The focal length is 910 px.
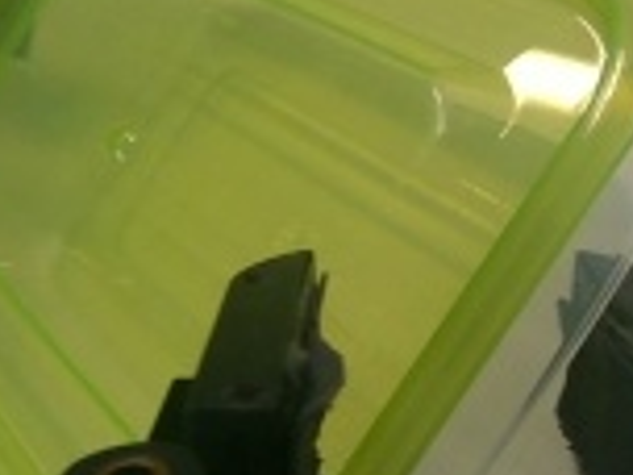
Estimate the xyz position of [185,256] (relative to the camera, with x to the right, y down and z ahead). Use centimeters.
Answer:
(-2.6, 0.4, 18.3)

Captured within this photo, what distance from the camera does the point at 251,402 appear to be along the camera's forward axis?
0.074 m

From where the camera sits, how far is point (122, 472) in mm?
71

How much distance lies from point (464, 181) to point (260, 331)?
0.078 meters

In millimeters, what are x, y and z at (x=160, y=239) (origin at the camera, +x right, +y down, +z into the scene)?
(-32, 1, 189)

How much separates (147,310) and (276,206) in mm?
35

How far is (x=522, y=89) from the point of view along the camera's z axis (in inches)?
6.13

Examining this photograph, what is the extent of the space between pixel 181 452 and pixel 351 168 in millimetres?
102

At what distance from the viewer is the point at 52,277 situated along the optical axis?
8.10 inches

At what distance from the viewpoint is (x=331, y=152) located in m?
0.172

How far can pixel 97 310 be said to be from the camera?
0.194 meters

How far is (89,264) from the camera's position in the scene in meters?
0.200

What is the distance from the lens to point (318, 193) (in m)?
0.170

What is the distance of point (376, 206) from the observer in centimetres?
16.3

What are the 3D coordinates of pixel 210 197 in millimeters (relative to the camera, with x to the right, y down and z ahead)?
(-21, -8, 185)

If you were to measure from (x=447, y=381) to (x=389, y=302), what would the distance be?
0.180 ft
